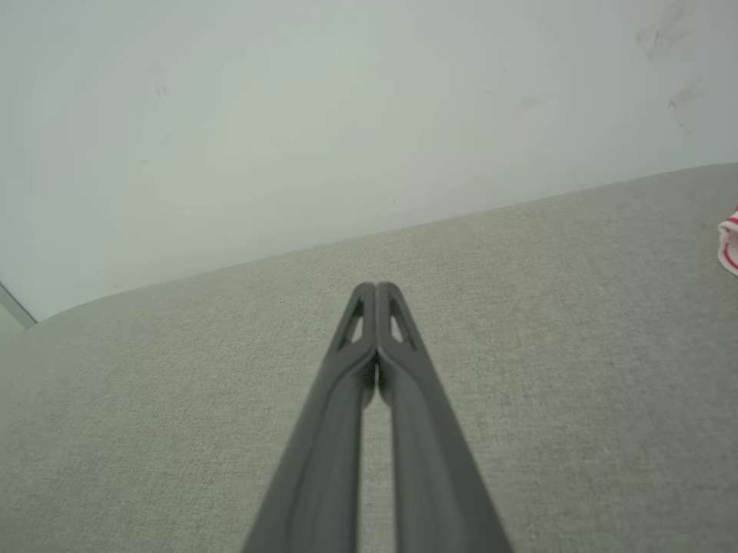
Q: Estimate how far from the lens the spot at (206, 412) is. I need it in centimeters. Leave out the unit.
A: 28.0
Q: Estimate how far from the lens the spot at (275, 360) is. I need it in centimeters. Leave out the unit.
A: 30.4
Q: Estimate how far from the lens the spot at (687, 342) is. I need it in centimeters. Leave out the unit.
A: 20.6
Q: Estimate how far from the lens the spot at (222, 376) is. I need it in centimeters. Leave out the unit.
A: 30.9
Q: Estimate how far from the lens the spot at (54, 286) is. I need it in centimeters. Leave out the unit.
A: 90.9
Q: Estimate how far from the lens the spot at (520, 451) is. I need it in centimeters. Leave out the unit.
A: 18.7
